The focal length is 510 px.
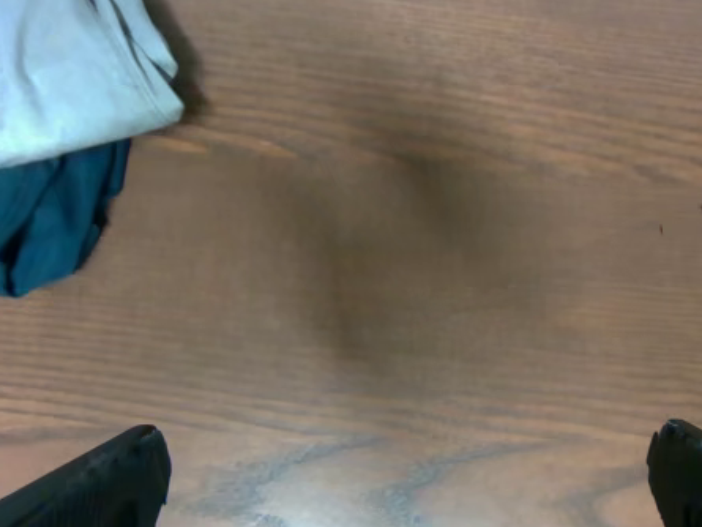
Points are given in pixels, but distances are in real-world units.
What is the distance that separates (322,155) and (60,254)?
6.80 inches

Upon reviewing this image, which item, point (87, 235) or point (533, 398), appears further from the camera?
point (87, 235)

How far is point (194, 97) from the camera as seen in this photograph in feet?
1.235

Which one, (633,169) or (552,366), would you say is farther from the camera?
(633,169)

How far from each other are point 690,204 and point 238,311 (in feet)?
1.044

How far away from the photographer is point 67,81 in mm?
311

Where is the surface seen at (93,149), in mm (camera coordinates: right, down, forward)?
(-163, -73, 350)

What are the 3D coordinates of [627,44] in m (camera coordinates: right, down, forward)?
(0.215, -0.171, 0.377)

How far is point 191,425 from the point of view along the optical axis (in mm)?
312

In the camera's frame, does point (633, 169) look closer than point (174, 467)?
No

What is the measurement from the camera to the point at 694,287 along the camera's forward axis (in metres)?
0.321

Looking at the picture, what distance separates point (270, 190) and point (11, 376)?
18.9cm

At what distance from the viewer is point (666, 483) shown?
0.277 feet

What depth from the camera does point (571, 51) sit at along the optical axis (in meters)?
0.378

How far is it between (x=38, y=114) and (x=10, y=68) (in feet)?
0.107

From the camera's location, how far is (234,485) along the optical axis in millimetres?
301

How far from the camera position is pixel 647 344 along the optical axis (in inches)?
12.27
